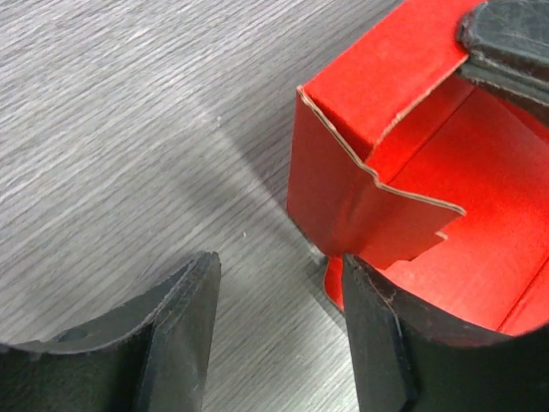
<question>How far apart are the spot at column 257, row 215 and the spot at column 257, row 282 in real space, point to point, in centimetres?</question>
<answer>Around 2.7 centimetres.</answer>
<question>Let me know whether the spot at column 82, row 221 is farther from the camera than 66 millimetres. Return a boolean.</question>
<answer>true</answer>
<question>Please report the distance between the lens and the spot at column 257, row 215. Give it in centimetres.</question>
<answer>It's roughly 16.2 centimetres from the lens.</answer>
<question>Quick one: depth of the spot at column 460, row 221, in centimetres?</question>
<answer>17.7 centimetres.</answer>
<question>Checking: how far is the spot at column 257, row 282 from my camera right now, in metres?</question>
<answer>About 0.158 metres from the camera.</answer>
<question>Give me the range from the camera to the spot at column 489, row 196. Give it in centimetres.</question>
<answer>It's about 18.1 centimetres away.</answer>
